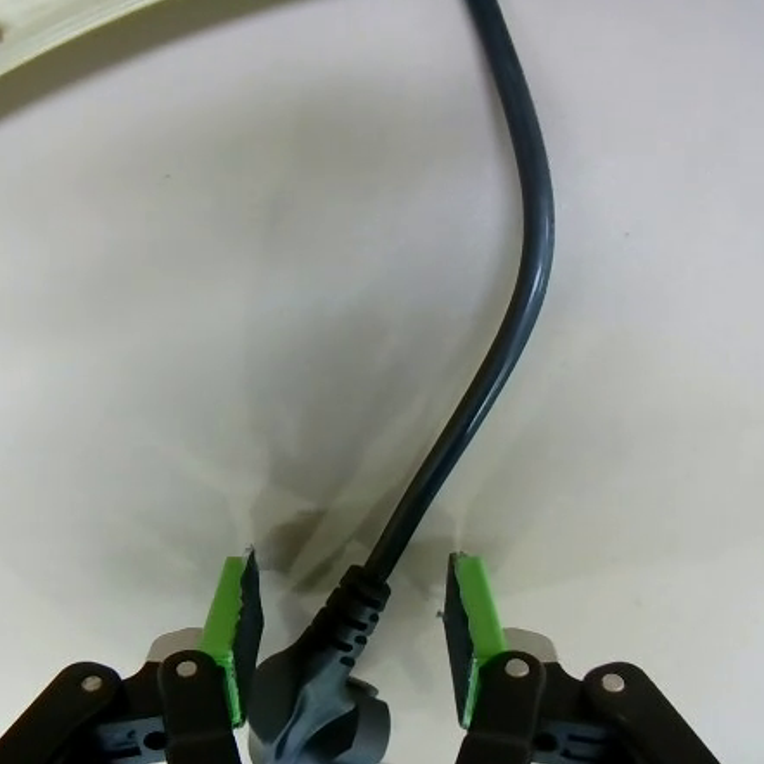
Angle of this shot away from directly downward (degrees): 18
